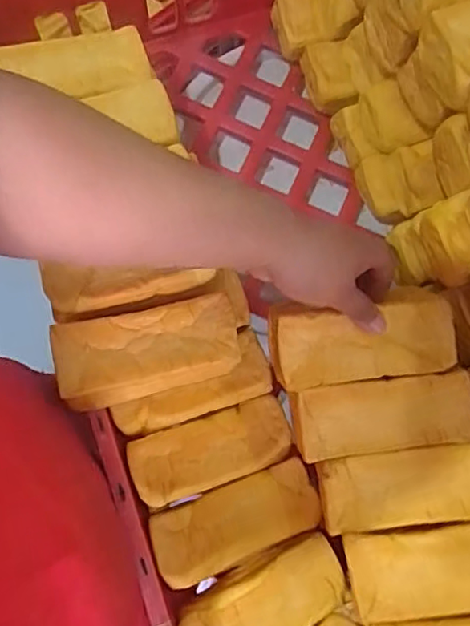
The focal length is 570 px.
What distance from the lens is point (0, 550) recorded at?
22.6cm

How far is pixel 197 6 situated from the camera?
1.959 ft

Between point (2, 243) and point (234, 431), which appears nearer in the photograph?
point (2, 243)

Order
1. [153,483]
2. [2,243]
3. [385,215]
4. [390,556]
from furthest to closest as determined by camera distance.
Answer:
1. [385,215]
2. [153,483]
3. [390,556]
4. [2,243]

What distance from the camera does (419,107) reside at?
0.471 m

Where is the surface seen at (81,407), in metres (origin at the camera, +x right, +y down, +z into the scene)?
(-0.123, 0.073, 0.466)

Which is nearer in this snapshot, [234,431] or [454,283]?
[454,283]

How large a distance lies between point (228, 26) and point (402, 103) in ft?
0.819

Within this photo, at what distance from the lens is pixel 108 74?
49.7cm

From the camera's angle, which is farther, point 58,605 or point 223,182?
point 223,182

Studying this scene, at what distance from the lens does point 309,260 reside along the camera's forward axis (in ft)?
1.276

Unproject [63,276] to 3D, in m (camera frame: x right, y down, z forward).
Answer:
(-0.131, -0.030, 0.440)

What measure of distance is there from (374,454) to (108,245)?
0.256 m

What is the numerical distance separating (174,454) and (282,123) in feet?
1.199

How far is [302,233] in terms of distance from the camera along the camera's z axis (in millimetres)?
381

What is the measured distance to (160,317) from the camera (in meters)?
0.452

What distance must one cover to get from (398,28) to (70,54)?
27.8 cm

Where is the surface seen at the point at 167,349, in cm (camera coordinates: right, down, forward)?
(-5.3, 2.7, 45.0)

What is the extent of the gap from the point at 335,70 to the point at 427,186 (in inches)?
6.40

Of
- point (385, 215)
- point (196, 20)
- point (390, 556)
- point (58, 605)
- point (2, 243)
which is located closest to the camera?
point (58, 605)

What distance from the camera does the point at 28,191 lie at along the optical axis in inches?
12.08

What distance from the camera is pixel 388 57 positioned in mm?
466

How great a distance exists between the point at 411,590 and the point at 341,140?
407 mm
